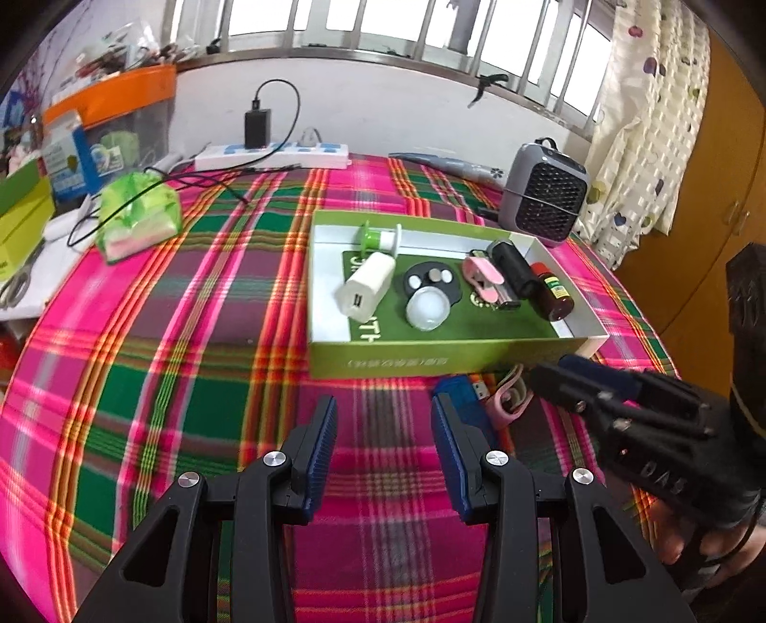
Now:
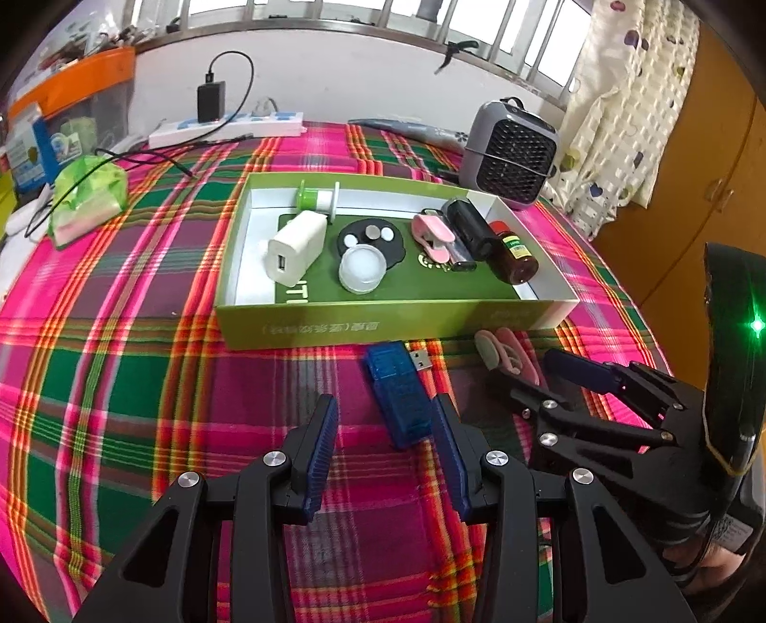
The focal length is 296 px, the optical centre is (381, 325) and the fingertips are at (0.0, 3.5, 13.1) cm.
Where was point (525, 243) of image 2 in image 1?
[563, 283]
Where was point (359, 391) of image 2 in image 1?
[428, 416]
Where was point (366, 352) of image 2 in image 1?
[435, 384]
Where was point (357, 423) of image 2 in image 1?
[429, 444]
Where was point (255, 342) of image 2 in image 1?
[339, 373]
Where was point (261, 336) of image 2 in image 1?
[347, 368]
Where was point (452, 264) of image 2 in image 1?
[500, 303]
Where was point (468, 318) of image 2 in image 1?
[518, 355]
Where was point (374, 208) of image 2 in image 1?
[429, 248]
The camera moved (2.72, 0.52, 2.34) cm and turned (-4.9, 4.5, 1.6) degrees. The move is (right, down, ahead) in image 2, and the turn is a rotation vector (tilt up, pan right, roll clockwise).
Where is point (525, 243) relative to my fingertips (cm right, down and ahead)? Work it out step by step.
Match in image 1: (563, 283)
Lens distortion: too large to triangulate
Depth ≈ 23.7 cm
Right of the camera ≈ 12.9 cm
Down from the camera ≈ -7.4 cm
Offset = (right, down, depth) - fingertips = (12.9, -7.4, 23.7) - (0.0, 3.5, 13.1) = (12.9, -10.9, 10.6) cm
Would the fingertips close on that exact spot? no
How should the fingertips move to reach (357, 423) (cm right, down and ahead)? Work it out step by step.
Match in image 1: (429, 444)
Lens distortion: too large to triangulate
Depth ≈ 13.6 cm
Right of the camera ≈ -1.2 cm
Down from the camera ≈ 4.7 cm
Offset = (right, down, depth) - fingertips = (-1.2, 4.7, 13.6) - (0.0, 3.5, 13.1) = (-1.2, 1.2, 0.5) cm
Would the fingertips close on that exact spot? maybe
